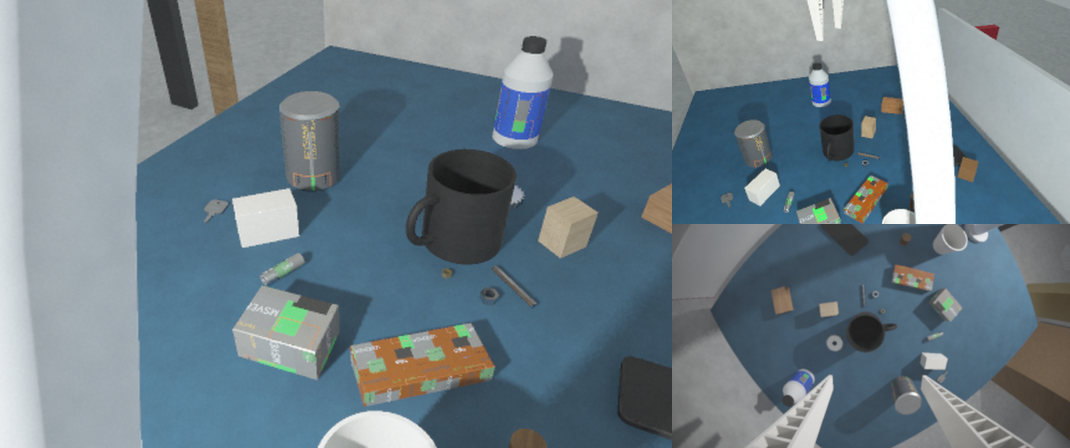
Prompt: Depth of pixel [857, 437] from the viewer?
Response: 57.0 centimeters

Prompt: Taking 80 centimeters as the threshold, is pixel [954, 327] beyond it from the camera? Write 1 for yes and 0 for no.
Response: 0

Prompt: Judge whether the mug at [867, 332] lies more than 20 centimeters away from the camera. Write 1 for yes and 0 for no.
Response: 1

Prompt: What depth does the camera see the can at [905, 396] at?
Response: 41.0 centimeters

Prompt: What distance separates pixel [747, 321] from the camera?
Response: 46.7 centimeters

